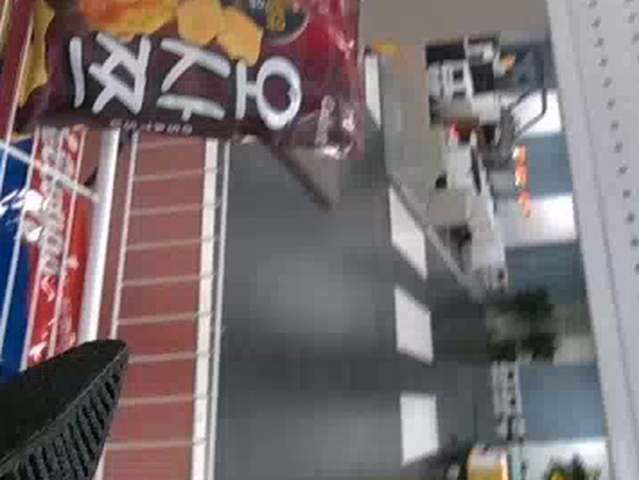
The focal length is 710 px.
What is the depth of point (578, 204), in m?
0.457
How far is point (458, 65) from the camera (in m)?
7.885
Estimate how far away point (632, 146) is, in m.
0.466
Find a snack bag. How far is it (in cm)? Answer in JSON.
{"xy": [214, 53], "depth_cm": 48.3}
